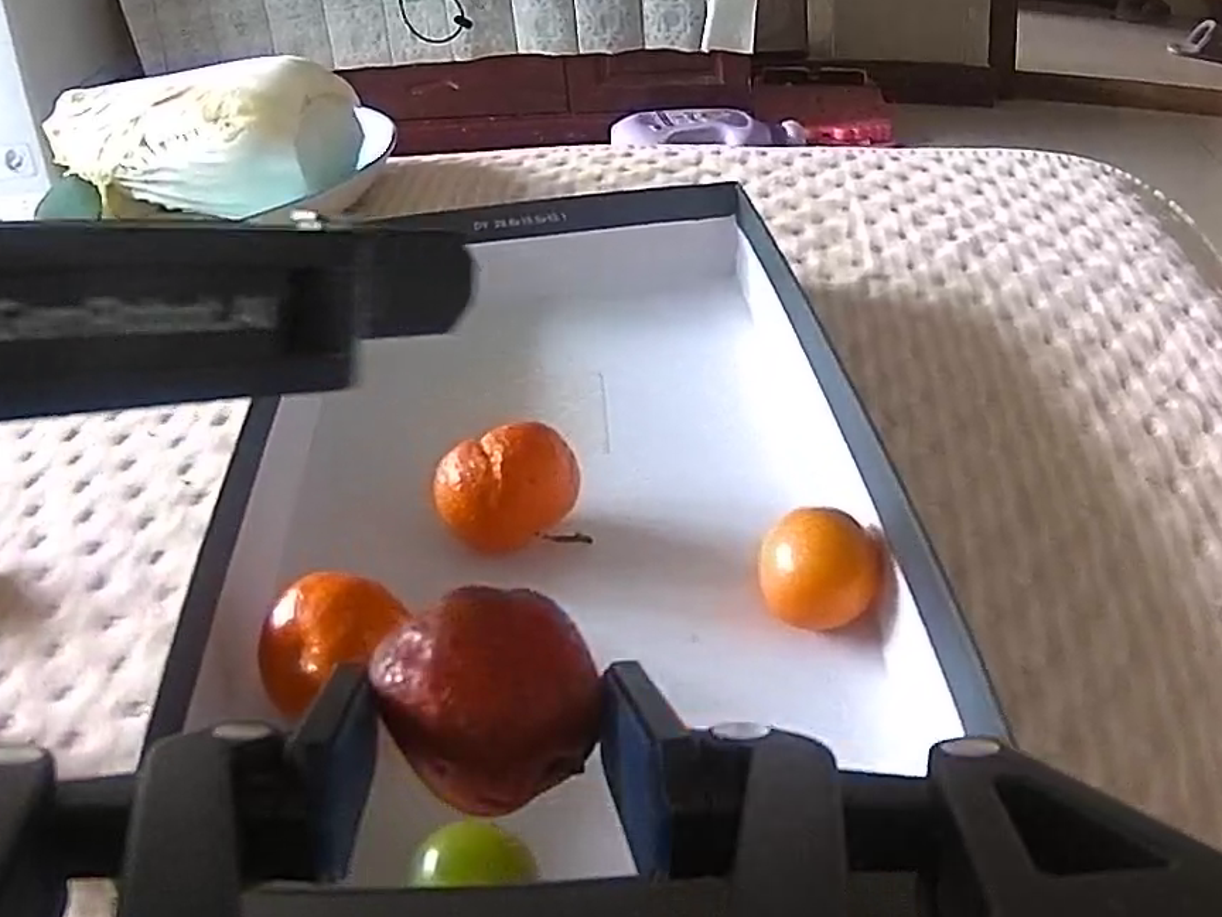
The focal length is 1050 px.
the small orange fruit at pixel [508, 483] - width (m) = 0.040
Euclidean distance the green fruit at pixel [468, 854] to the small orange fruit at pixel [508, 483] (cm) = 11.2
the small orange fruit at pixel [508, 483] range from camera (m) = 0.280
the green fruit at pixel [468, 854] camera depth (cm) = 19.1
